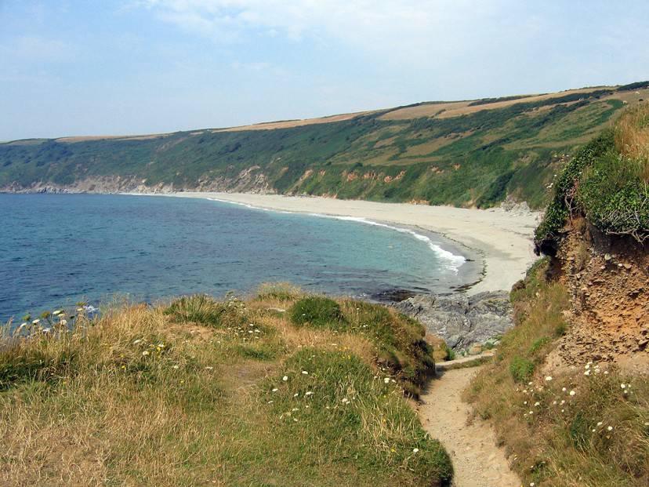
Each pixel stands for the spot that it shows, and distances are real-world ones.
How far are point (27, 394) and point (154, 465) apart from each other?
7.91 feet

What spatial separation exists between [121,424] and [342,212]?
7260cm

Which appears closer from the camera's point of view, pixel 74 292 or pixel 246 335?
pixel 246 335

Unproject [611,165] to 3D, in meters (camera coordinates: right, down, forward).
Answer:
(4.48, -1.21, 8.81)

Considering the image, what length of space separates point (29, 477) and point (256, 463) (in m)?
2.24

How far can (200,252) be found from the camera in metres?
46.6

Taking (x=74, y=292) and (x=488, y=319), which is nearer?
(x=488, y=319)

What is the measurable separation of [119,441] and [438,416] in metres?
5.62

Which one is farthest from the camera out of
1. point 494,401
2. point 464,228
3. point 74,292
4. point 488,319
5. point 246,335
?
point 464,228

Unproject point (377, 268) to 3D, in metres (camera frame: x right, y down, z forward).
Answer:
(3.55, 1.68, 37.88)

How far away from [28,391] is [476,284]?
89.4 ft

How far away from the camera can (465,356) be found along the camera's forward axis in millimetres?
16953

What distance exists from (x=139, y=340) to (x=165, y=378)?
0.98m

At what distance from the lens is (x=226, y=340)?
33.7ft

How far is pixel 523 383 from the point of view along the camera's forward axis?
345 inches

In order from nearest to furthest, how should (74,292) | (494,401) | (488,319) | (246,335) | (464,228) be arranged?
1. (494,401)
2. (246,335)
3. (488,319)
4. (74,292)
5. (464,228)

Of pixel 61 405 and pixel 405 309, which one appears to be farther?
pixel 405 309

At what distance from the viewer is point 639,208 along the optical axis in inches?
306

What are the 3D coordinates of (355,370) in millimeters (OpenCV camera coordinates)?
(481, 1971, 8766)

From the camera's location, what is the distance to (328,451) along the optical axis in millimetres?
6672

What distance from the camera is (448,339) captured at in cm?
2048

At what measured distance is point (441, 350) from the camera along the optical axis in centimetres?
1652

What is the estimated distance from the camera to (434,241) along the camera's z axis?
161 feet
